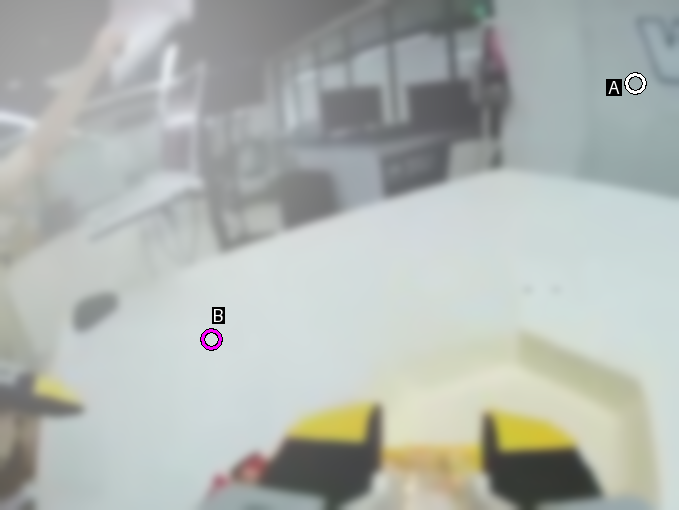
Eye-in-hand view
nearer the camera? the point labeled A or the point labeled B point labeled B
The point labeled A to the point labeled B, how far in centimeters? 254.6
